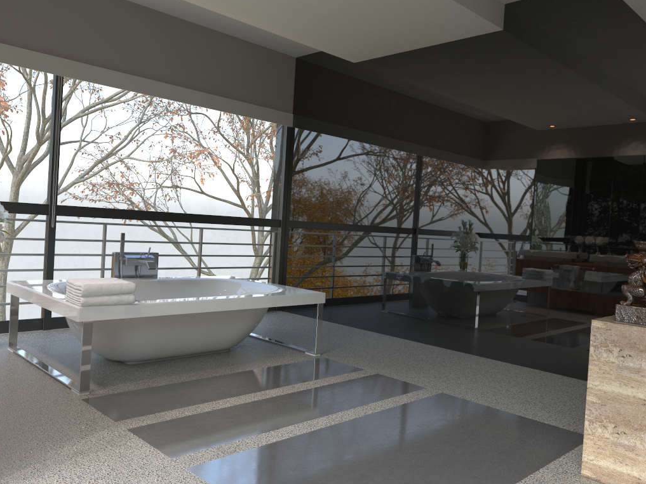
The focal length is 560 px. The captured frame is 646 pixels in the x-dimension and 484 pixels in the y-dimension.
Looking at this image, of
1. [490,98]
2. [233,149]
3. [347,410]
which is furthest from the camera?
[233,149]

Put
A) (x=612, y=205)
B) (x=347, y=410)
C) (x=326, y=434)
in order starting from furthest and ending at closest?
(x=612, y=205) > (x=347, y=410) > (x=326, y=434)

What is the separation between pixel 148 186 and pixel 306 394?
4.41 meters

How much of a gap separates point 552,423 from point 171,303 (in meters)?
2.37

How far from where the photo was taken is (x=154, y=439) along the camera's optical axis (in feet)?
8.63

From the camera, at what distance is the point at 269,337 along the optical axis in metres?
5.10

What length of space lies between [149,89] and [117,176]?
1.74m

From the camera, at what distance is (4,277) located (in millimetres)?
16071

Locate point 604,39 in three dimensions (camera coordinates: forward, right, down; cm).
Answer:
(416, 209, -150)

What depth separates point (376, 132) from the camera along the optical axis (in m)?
5.70

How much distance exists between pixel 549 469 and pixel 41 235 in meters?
5.42

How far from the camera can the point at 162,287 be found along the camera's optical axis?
4.75 m

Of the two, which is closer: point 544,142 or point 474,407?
point 474,407

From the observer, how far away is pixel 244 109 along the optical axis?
612 centimetres

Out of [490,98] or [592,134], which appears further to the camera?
[490,98]

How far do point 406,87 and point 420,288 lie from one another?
1.95m

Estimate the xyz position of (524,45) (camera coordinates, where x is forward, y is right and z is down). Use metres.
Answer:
(4.60, 1.65, -1.61)

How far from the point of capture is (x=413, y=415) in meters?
3.18

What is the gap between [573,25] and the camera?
14.2 ft

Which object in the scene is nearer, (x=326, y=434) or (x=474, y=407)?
(x=326, y=434)

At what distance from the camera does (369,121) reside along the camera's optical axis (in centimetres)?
578

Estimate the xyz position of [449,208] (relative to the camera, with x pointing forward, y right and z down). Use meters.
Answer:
(5.08, 1.14, -0.30)

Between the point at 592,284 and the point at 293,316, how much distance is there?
3.24m
